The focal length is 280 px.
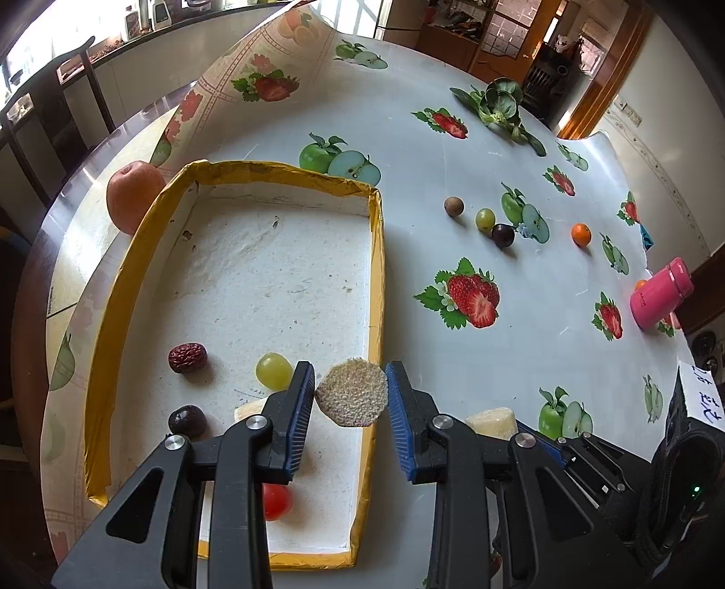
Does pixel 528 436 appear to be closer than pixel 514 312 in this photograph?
Yes

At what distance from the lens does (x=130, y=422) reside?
148 mm

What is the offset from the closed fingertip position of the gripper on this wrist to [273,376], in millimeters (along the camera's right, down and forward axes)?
(-49, 16, 40)

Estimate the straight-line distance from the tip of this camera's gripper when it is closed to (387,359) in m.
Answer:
0.083

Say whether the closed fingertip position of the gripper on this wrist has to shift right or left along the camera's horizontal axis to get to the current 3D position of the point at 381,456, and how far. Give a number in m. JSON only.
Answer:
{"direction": "right", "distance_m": 0.023}

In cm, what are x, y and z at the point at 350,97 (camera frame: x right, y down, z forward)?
(0.2, -27.1, 30.8)

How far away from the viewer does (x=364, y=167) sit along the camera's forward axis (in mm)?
286

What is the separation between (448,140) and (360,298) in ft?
0.866

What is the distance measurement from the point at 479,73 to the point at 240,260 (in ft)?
4.911

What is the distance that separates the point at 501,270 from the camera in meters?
0.268

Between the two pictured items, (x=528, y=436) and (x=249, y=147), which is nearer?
(x=528, y=436)

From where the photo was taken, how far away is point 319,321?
0.690 ft

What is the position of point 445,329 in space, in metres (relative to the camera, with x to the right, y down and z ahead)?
(0.082, 0.027, 0.227)

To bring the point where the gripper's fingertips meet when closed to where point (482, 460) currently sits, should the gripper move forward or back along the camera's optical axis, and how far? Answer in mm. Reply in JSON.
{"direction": "back", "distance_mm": 71}

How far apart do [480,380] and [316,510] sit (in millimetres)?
164

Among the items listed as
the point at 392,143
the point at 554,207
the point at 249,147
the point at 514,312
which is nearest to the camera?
the point at 514,312

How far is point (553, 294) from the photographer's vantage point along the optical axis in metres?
0.266

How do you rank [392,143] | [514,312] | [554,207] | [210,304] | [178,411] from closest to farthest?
1. [178,411]
2. [210,304]
3. [514,312]
4. [392,143]
5. [554,207]

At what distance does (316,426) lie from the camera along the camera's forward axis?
176 mm

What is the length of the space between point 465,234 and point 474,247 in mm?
17

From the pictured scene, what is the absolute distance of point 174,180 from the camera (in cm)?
19.3

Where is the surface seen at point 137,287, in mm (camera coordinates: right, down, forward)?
(-165, -8, 173)

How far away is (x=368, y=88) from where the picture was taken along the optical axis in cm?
31.7

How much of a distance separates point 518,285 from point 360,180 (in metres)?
0.206

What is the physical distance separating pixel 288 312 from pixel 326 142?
20.4 centimetres

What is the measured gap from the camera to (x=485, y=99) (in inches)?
14.17

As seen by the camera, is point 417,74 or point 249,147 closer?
point 249,147
